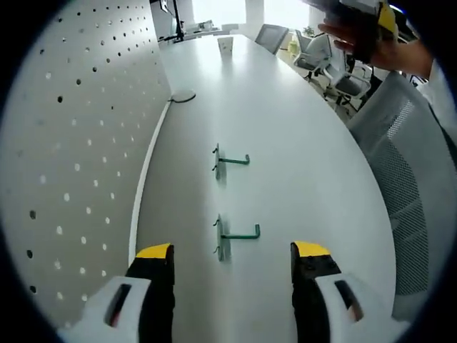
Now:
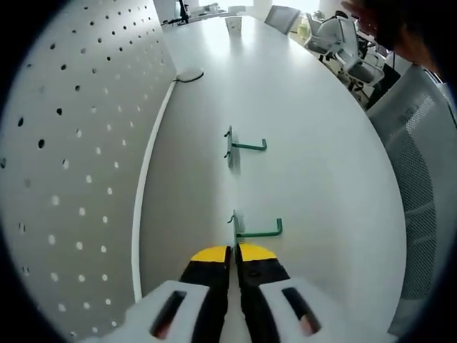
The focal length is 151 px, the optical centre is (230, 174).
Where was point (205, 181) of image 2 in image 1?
[195, 191]
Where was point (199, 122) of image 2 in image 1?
[191, 140]
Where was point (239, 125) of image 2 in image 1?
[227, 141]
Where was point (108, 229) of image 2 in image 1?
[109, 229]
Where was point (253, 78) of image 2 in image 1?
[241, 99]
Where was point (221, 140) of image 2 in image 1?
[209, 155]
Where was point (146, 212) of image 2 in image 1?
[143, 218]
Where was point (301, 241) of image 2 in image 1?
[282, 243]
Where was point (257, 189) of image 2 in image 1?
[240, 198]
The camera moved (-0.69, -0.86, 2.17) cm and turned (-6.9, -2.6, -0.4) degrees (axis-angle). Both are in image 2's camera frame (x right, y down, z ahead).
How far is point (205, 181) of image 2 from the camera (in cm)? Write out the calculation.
In image 1: (195, 191)
Lens distortion: small
Without the rotation = (195, 191) rotated by (6.9, 2.6, 0.4) degrees = (202, 172)
Parallax in y = 172 - 181 = -9 px, too small to triangulate
Depth by eye ≈ 15.1 cm
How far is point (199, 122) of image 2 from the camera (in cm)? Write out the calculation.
In image 1: (191, 140)
Lens distortion: small
Without the rotation = (191, 140) rotated by (6.9, 2.6, 0.4) degrees = (197, 120)
Parallax in x = 197 - 199 = -2 px, too small to triangulate
Depth by eye ≈ 18.7 cm
